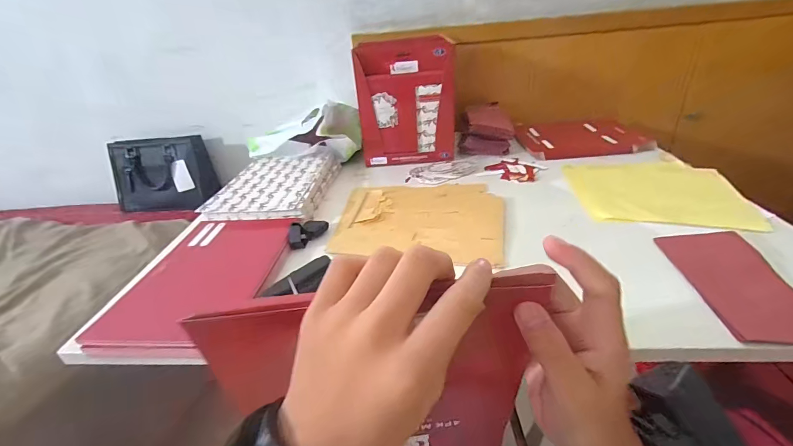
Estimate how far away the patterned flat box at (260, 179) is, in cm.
71.6
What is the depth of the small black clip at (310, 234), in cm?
57.0
